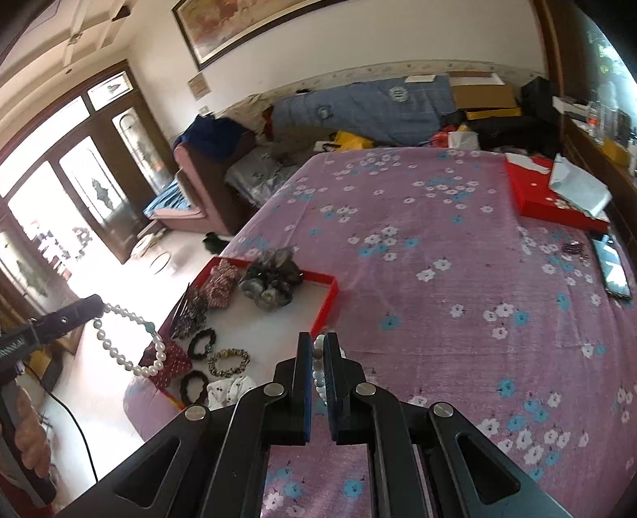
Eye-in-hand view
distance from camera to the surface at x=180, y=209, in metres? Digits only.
2.092
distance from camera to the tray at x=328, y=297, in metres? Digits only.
0.336
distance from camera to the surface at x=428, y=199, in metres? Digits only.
0.471
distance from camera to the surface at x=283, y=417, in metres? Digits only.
0.066
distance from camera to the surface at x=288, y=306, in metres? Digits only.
0.369
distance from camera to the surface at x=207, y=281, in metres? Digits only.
0.454
